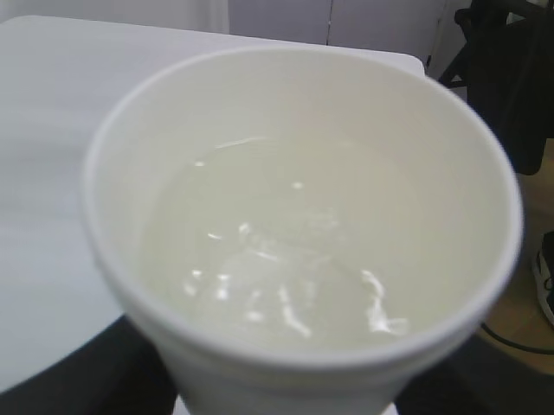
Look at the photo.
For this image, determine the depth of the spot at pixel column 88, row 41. 22.6 in
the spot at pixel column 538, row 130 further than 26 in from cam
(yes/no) Yes
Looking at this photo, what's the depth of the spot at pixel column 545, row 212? 53.6 in
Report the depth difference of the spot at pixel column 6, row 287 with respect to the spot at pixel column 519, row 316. -33.0 in
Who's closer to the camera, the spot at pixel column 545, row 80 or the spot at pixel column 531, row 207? The spot at pixel column 545, row 80
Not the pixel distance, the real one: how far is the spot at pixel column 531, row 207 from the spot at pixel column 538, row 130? 20.4 in
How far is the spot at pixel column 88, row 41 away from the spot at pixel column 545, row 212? 54.3 in
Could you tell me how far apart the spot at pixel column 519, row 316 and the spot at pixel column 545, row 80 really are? 23.5 in
